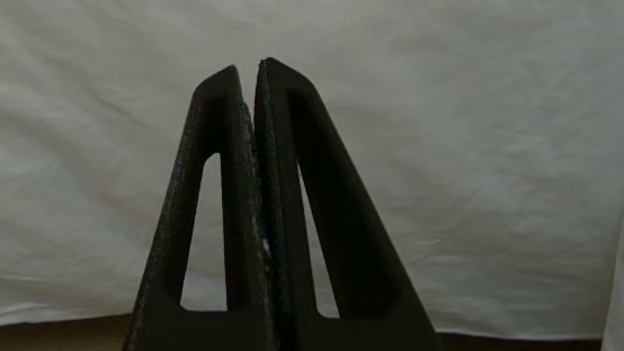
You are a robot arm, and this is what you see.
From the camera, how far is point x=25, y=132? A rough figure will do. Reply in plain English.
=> I'd say 53 cm.
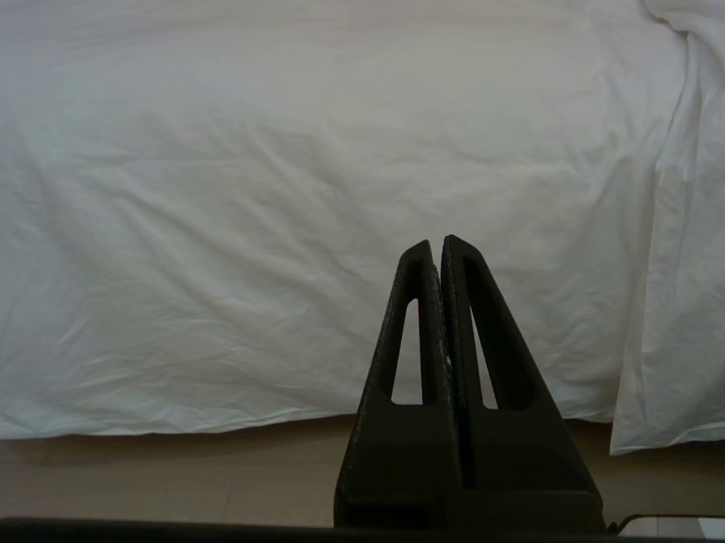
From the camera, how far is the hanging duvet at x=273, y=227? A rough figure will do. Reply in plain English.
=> I'd say 55 cm.
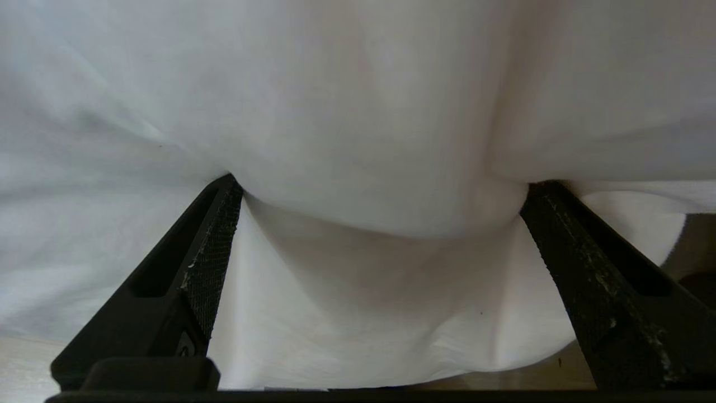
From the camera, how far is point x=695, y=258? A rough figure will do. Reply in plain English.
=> I'd say 54 cm.
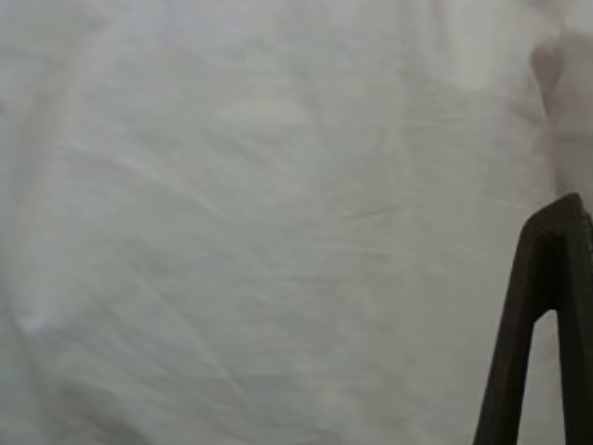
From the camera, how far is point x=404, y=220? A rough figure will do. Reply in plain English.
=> I'd say 45 cm.
